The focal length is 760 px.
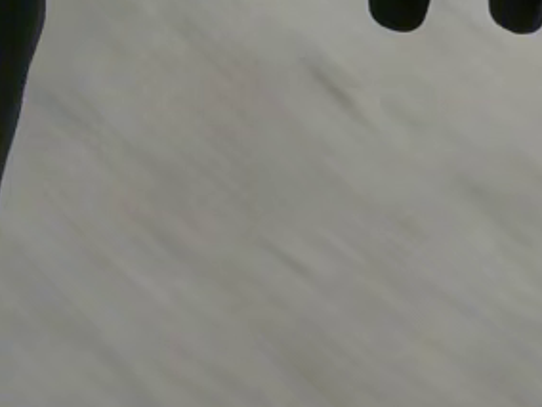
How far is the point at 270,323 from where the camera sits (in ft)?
1.874

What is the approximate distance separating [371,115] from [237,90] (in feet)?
0.354

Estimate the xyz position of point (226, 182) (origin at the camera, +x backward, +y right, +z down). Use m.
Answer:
(-0.597, -0.033, -0.015)

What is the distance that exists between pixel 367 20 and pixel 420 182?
0.472ft

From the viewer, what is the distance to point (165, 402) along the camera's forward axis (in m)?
0.552

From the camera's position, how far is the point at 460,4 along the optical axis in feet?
2.135

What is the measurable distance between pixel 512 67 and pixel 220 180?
0.267 metres

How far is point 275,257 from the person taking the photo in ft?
1.919

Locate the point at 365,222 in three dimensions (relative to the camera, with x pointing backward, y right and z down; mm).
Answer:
(-596, 75, 15)

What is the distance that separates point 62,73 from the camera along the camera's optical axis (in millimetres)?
612

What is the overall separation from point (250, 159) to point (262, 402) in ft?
0.616

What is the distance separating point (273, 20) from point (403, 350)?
0.938 feet

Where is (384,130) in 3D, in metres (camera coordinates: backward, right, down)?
(-0.617, 0.093, -0.059)

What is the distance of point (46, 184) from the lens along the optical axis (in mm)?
589

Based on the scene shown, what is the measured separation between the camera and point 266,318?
0.572m

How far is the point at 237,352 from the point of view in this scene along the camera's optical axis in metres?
0.564

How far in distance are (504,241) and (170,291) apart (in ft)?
0.881

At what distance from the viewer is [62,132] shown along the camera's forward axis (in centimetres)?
60.0
